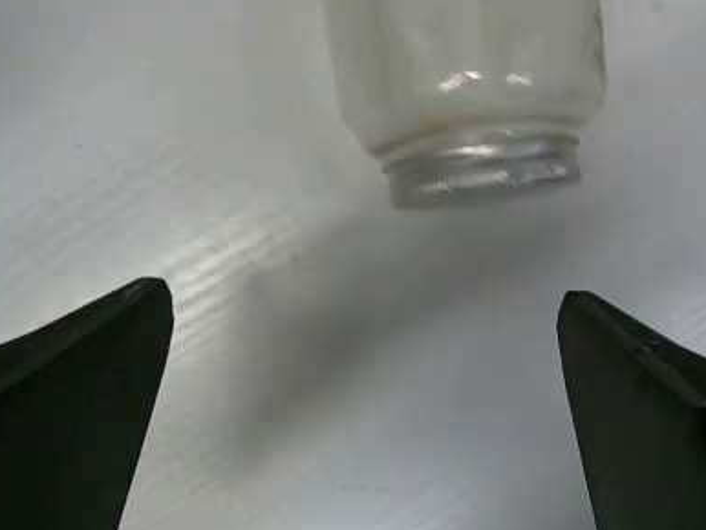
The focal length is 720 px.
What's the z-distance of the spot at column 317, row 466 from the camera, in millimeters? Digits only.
233

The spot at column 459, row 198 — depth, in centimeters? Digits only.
22.4

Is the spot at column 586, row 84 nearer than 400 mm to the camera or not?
Yes

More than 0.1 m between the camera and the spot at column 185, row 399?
Yes

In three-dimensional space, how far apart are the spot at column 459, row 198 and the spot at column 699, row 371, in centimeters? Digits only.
13.3

